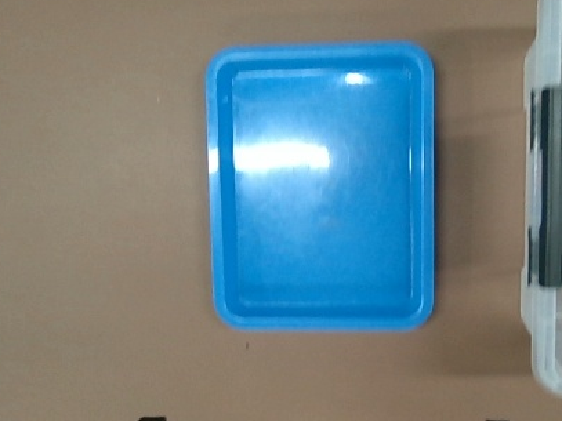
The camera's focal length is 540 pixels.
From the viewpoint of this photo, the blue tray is 25.3 inches away.
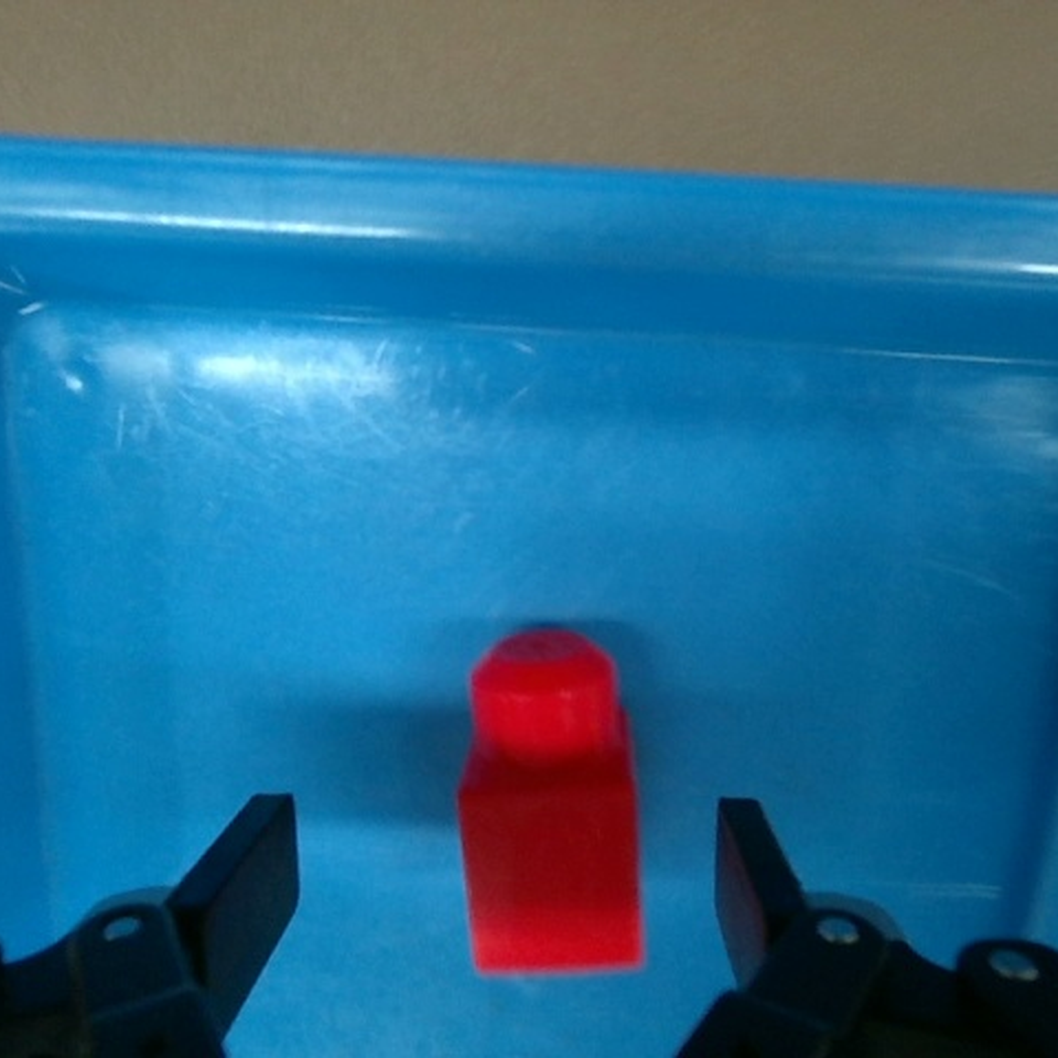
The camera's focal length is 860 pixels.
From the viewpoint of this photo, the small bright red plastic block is 5.8 inches away.
